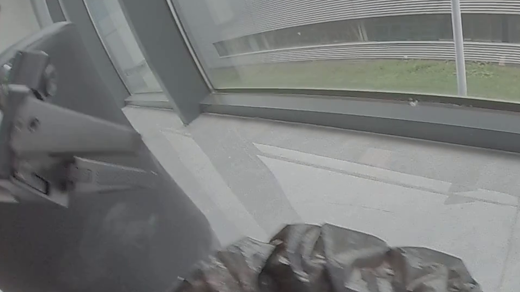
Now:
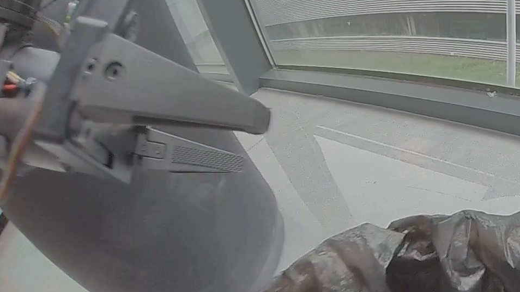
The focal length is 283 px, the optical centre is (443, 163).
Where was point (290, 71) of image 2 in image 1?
[229, 94]
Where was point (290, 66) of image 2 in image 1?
[228, 89]
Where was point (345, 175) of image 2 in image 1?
[278, 196]
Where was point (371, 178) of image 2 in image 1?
[302, 197]
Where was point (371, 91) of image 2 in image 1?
[302, 109]
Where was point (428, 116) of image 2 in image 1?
[357, 130]
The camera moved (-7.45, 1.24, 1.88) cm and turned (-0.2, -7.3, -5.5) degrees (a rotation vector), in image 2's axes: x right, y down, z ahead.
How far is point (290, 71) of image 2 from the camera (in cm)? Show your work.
Same point in image 1: (229, 94)
Lens distortion: too large to triangulate
Depth: about 90.6 cm
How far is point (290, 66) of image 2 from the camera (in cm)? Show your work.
Same point in image 1: (228, 89)
Lens distortion: too large to triangulate
Depth: about 91.8 cm
